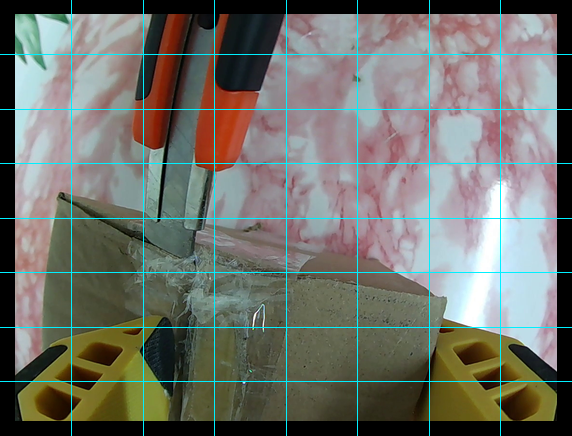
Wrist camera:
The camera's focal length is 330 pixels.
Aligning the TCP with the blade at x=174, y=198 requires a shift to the left.
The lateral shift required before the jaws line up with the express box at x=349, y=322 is 2.0 centimeters to the right.
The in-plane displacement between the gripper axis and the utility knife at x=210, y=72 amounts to 1.0 centimeters to the left and 7.2 centimeters up.
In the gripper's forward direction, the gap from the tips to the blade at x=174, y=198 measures 1.5 centimeters.
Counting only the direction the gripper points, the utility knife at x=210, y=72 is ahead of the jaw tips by 0.9 centimeters.
